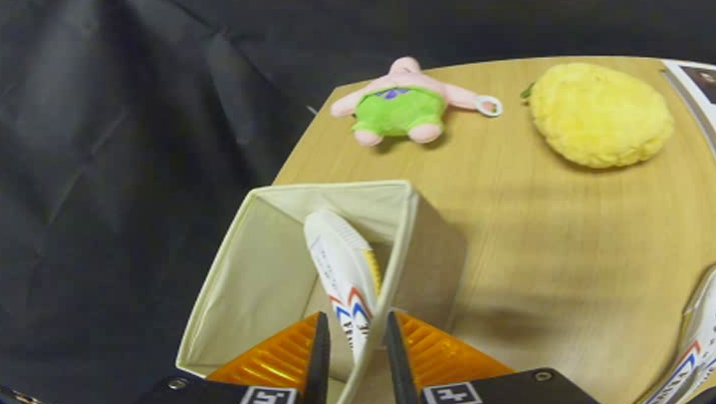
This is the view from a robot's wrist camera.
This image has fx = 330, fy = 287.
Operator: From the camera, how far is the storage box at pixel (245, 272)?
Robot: The distance between the lens and the storage box at pixel (245, 272) is 33.9cm.
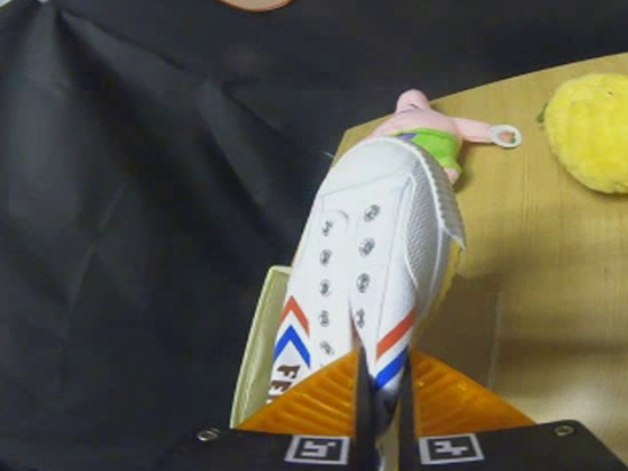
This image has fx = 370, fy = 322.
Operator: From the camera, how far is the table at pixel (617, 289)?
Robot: The distance between the lens and the table at pixel (617, 289) is 25.6cm.
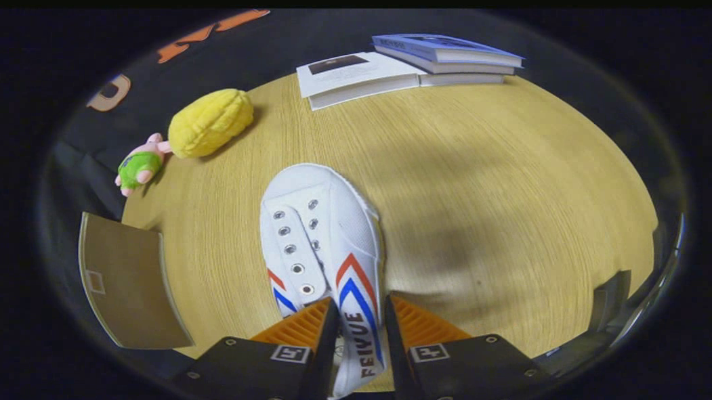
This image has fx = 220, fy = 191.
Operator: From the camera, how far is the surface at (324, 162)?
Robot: The distance between the lens and the surface at (324, 162) is 22.2cm.
